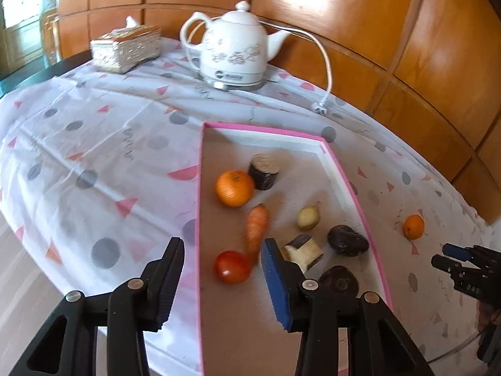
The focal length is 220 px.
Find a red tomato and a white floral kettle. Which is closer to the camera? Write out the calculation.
Red tomato: at (232, 267), depth ≈ 16.5 cm
White floral kettle: at (236, 49), depth ≈ 35.9 cm
Compare the depths: 16.5 < 35.9
Closer: red tomato
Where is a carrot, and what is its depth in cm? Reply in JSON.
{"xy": [259, 216], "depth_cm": 20.5}
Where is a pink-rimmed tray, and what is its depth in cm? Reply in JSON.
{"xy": [249, 356], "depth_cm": 13.5}
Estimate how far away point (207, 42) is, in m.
0.375
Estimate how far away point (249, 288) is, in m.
0.177
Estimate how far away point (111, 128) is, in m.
0.297
